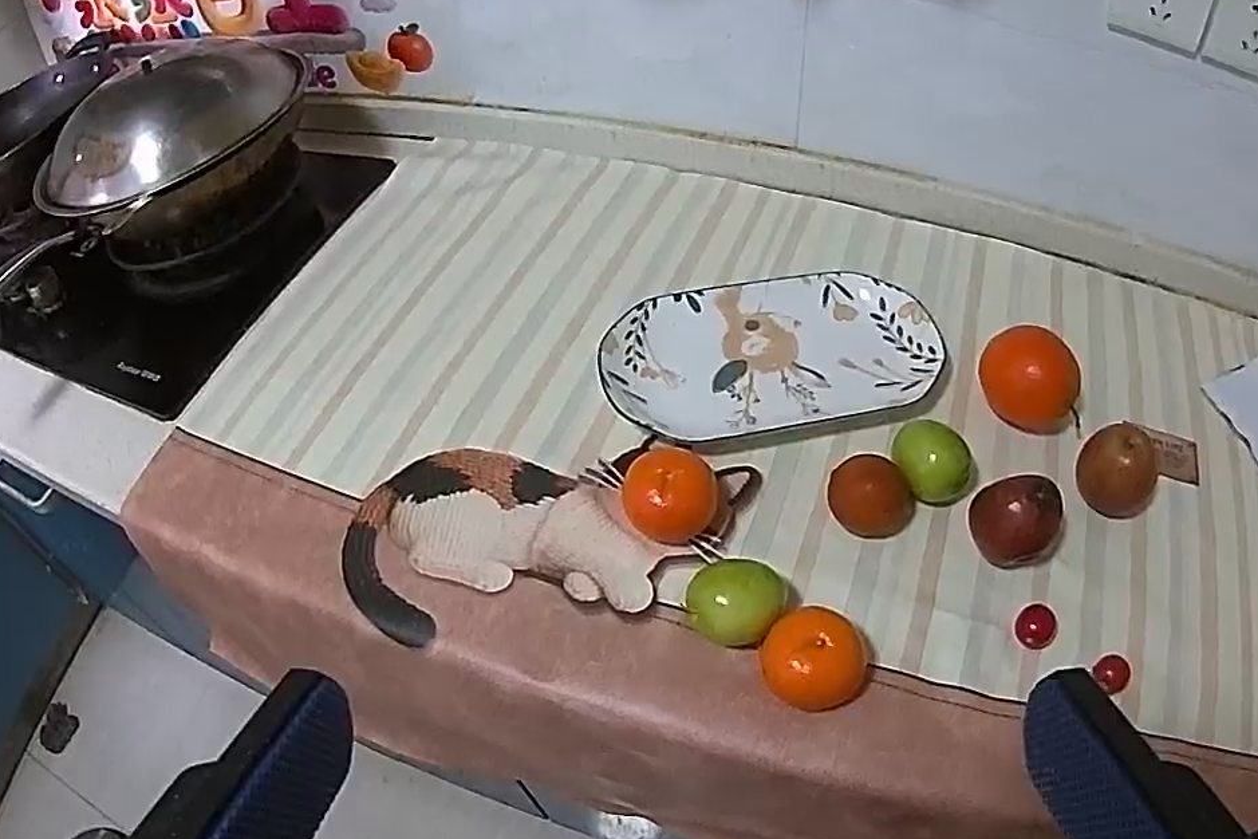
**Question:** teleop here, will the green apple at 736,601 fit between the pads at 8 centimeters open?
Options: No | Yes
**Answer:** Yes

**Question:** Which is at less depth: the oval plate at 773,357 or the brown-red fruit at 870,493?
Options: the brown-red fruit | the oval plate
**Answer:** the brown-red fruit

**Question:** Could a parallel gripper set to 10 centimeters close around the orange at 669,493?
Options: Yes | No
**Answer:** Yes

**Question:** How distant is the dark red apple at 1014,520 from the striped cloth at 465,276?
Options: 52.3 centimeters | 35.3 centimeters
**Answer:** 52.3 centimeters

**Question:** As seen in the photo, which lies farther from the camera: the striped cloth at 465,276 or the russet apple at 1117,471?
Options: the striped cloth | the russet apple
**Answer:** the striped cloth

